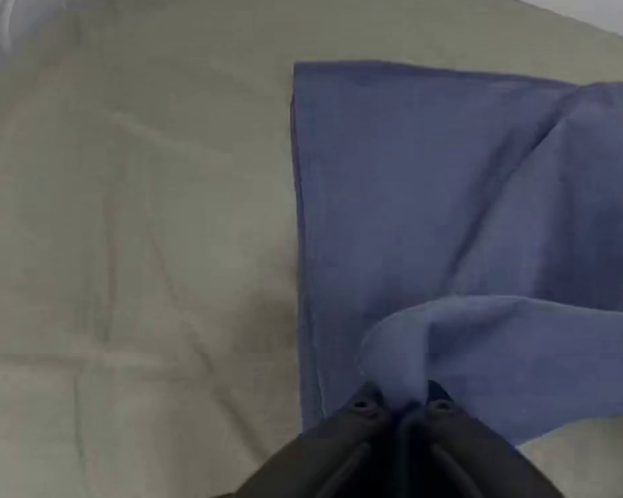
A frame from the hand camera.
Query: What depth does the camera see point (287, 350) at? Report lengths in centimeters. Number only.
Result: 23
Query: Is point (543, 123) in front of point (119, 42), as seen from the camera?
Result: Yes.
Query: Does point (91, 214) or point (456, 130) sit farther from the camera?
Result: point (456, 130)
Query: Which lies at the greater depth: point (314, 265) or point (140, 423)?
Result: point (314, 265)
